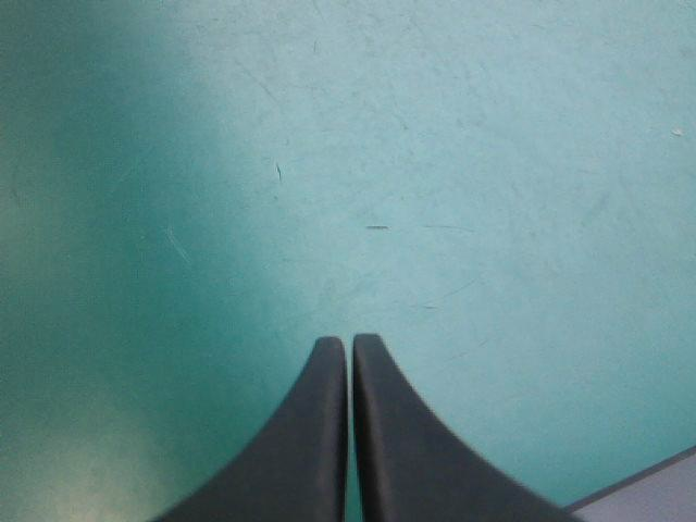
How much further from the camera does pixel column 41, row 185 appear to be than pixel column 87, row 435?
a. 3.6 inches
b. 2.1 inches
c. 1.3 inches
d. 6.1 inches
c. 1.3 inches
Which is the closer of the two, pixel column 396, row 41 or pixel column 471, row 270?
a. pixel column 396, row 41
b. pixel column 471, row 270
b. pixel column 471, row 270
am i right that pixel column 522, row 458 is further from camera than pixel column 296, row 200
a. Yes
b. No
b. No
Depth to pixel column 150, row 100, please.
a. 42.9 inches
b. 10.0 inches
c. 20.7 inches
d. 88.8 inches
b. 10.0 inches
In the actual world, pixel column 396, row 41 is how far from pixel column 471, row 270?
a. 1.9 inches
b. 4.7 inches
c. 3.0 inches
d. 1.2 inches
b. 4.7 inches
